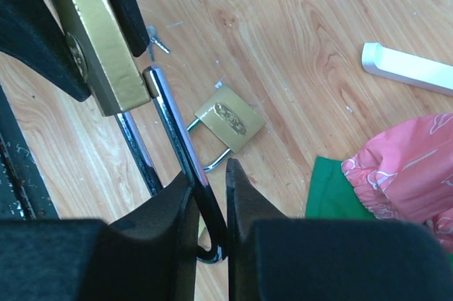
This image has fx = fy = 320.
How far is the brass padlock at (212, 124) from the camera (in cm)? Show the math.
Physical span ≈ 6.5 cm
Endpoints: (198, 110), (240, 150)
Apparent span = √((240 − 198)² + (150 − 110)²) = 58 px
Distance from the camera = focal length × physical span / apparent span = 320 × 6.5 / 58 = 35.9 cm
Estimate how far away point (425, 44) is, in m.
0.41
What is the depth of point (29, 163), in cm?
35.4
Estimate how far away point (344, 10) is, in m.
0.41
